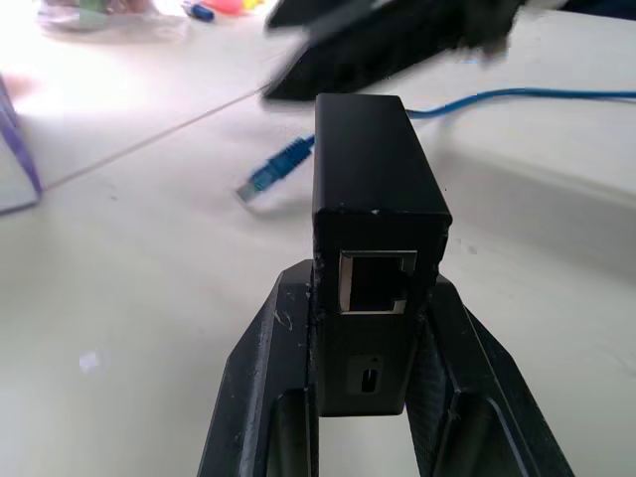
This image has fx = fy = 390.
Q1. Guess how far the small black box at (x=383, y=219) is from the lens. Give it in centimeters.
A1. 6.2 centimeters

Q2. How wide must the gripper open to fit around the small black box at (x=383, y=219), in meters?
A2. 0.022 meters

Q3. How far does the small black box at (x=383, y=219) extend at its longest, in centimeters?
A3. 7.4 centimeters

